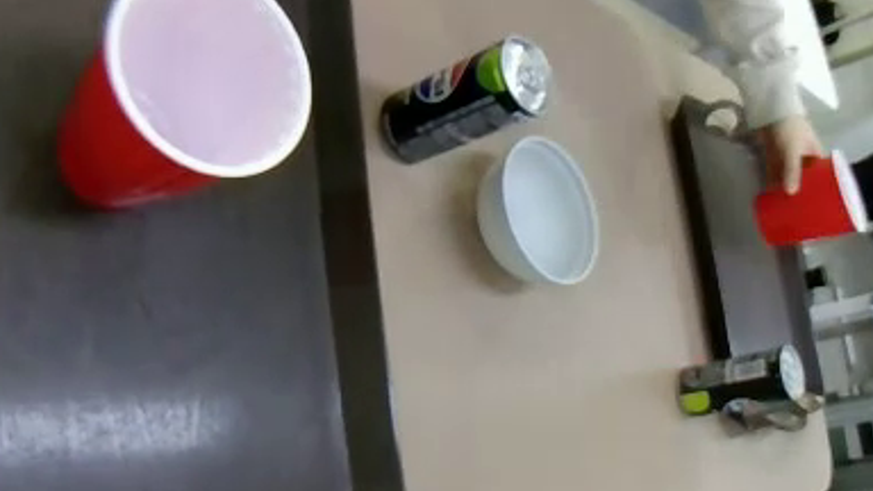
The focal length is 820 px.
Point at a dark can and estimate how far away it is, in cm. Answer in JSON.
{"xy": [494, 89], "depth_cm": 48.2}
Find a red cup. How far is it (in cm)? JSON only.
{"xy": [828, 210], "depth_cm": 96.2}
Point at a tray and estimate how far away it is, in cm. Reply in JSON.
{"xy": [146, 387], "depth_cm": 36.5}
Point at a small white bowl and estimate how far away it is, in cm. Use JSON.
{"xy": [535, 198], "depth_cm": 63.3}
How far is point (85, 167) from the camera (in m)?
0.327
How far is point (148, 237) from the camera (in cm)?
38.3
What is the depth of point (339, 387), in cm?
46.5
